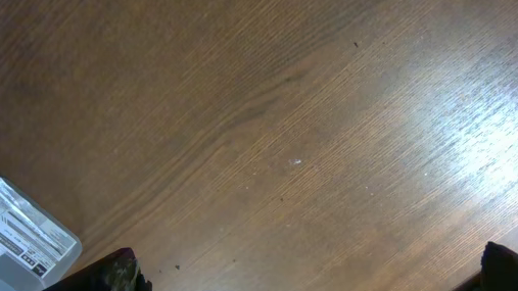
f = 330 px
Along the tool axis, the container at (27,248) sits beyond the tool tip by 14.4 centimeters.
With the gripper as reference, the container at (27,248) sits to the left.
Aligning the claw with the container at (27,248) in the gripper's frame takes 23.1 centimeters left and 12.4 centimeters down.
